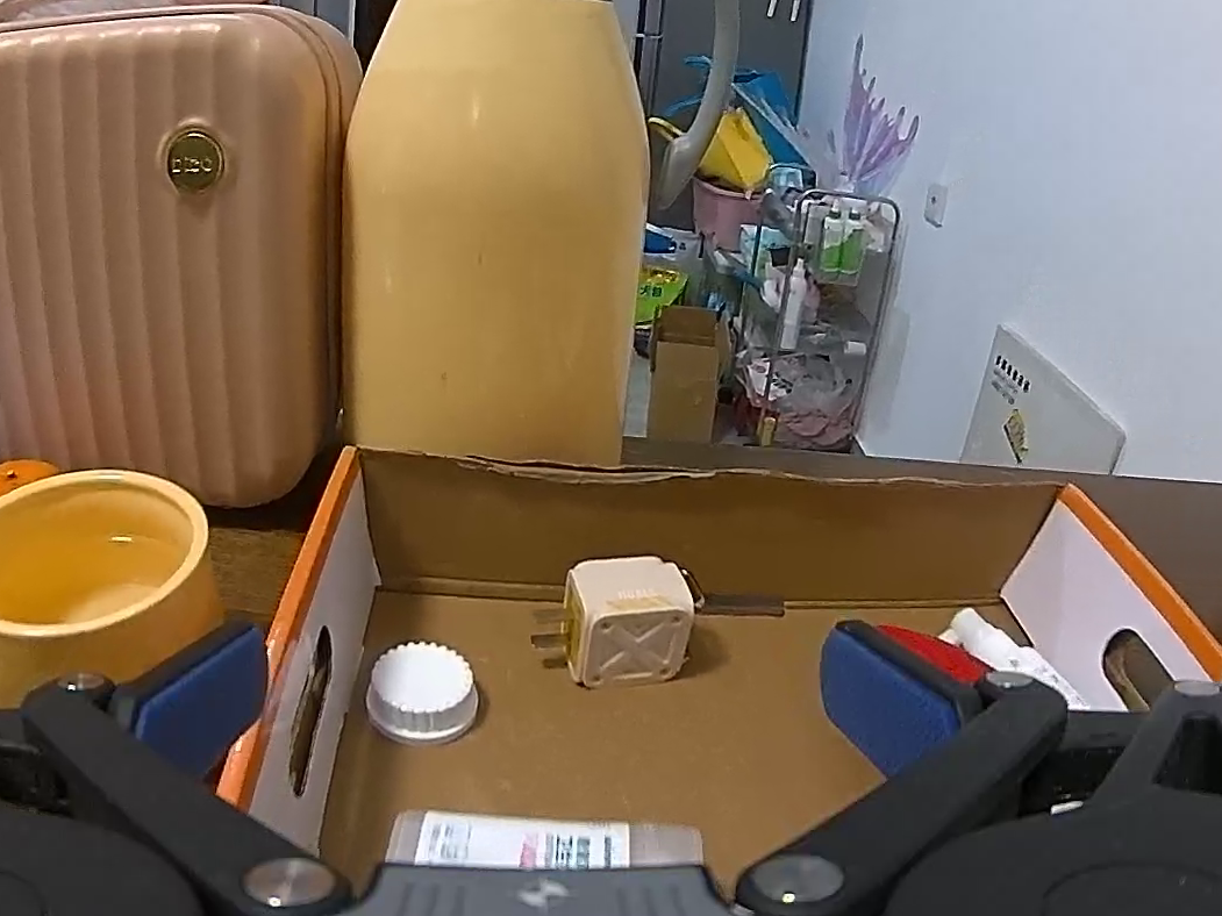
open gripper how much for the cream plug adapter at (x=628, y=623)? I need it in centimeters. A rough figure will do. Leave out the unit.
5
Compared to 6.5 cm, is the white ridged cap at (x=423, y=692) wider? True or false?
False.
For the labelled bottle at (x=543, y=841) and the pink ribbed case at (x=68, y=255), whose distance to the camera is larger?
pink ribbed case
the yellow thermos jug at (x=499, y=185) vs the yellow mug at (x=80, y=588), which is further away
yellow thermos jug
